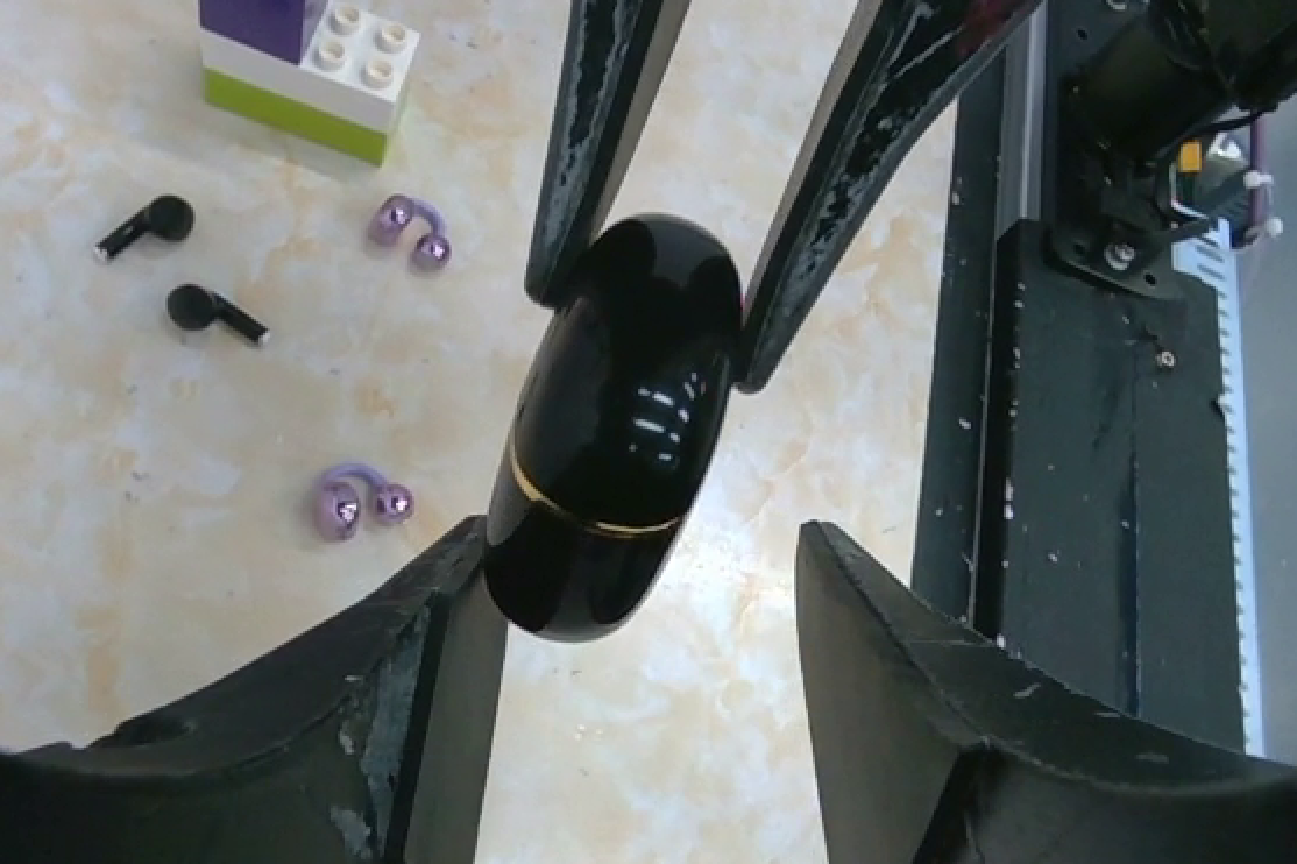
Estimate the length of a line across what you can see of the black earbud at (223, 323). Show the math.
Physical size ≈ 3.2 cm
Opposite edges: (169, 296), (264, 344)
Apparent size = √((264 − 169)² + (344 − 296)²) = 106 px
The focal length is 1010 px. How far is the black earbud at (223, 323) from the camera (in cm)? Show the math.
Depth = focal length × physical size / apparent size = 1010 × 3.2 / 106 = 30.5 cm
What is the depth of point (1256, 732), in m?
0.404
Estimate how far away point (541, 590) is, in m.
0.112
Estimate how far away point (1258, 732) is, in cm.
40.5
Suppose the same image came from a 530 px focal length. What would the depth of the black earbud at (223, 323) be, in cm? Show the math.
Depth = focal length × physical size / apparent size = 530 × 3.2 / 106 = 16.0 cm
